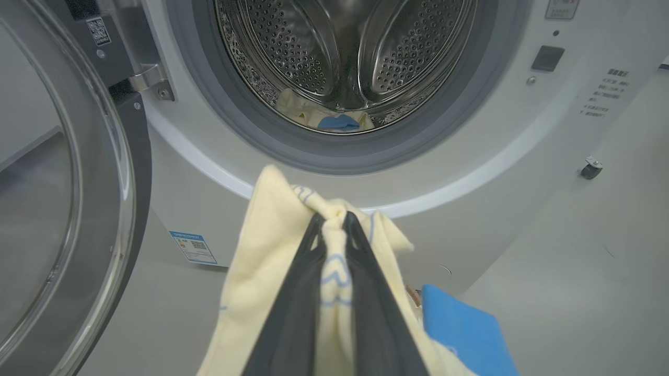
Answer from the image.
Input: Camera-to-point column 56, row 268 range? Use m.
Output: 0.196 m
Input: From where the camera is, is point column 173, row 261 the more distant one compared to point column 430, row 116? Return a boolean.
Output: true
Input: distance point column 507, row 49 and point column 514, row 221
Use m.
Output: 0.248 m
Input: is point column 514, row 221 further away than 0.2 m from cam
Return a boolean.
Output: true
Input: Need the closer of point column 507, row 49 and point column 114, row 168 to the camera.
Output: point column 114, row 168
